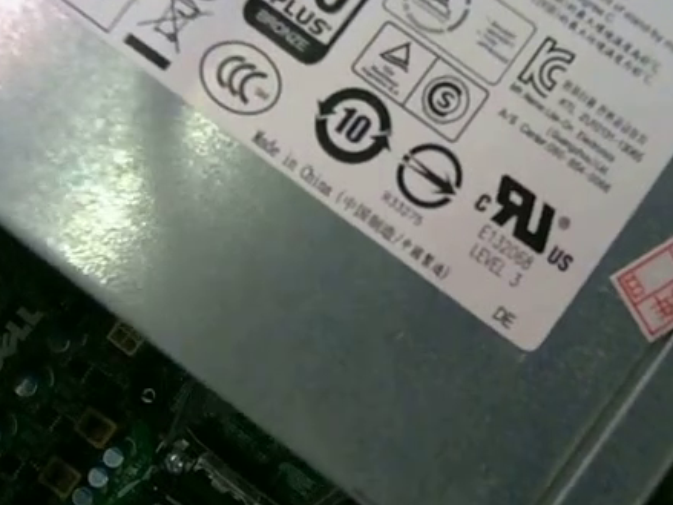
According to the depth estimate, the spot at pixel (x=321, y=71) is 2.2in from the camera.
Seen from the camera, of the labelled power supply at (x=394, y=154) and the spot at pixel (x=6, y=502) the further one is the spot at pixel (x=6, y=502).
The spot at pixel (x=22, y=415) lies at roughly 8.0in from the camera.
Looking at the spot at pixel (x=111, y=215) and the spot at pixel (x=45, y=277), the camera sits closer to the spot at pixel (x=111, y=215).
